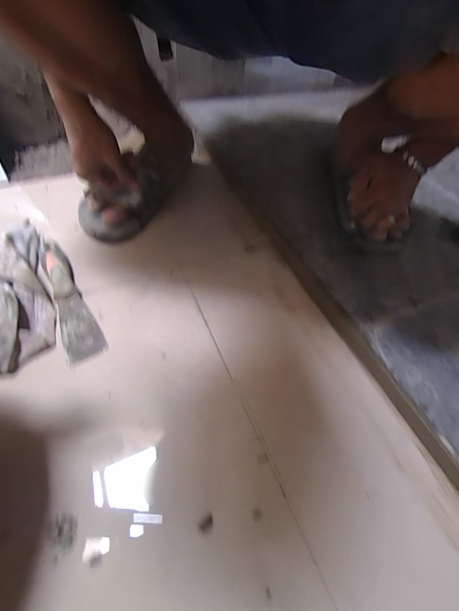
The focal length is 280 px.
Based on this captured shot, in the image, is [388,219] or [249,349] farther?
[388,219]

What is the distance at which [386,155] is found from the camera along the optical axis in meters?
0.425

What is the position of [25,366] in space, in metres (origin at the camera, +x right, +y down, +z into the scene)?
(-0.236, 0.071, 0.328)

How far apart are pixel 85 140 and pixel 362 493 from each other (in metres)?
0.537

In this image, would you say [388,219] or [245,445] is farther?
[388,219]

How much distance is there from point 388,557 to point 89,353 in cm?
36.7

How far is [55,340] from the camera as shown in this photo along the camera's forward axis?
348 millimetres

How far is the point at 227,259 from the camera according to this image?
446mm

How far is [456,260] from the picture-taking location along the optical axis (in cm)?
46.0

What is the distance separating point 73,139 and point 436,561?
62.6 cm

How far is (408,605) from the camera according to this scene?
0.238 m

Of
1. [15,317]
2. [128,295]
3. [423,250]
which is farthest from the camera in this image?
[423,250]

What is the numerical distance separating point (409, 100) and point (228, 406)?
359mm

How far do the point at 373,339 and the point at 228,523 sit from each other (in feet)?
0.852

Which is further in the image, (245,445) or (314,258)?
(314,258)

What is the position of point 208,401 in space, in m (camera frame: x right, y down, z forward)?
(-0.024, 0.109, 0.322)

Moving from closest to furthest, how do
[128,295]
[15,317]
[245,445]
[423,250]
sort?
[245,445]
[15,317]
[128,295]
[423,250]

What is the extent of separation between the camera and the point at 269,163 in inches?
23.02

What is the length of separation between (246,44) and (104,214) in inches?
12.32

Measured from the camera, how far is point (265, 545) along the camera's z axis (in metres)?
0.253

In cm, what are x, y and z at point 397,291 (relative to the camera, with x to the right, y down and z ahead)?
(23.9, -1.9, 40.4)

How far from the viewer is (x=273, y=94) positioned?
29.50 inches

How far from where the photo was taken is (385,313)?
380 millimetres
